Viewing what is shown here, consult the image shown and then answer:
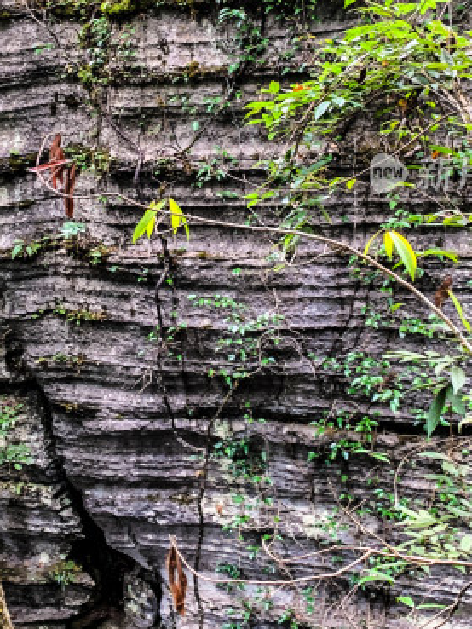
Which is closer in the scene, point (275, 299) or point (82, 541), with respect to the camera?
point (275, 299)

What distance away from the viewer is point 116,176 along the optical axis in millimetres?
4380

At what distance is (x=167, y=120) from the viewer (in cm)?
423

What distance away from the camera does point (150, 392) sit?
4.52 m

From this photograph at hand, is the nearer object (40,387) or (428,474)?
(428,474)

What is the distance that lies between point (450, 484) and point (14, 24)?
388 cm

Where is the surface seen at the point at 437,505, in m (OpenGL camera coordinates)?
(1.00, -0.92, -3.98)

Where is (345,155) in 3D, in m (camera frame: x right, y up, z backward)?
(0.61, 0.89, -3.90)

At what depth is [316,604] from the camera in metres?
4.31

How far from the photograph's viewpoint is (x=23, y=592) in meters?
4.99

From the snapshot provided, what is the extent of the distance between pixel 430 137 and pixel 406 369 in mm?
1244

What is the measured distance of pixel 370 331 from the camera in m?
4.05

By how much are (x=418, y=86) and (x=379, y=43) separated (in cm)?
28

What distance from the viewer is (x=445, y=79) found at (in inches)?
97.0

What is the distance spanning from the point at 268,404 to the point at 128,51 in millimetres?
2339

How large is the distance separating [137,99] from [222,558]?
9.27 ft

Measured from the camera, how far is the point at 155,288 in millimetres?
4368

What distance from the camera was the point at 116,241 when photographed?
14.5 feet

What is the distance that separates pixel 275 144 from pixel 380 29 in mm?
1680

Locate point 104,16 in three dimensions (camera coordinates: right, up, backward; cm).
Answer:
(-85, 195, -426)
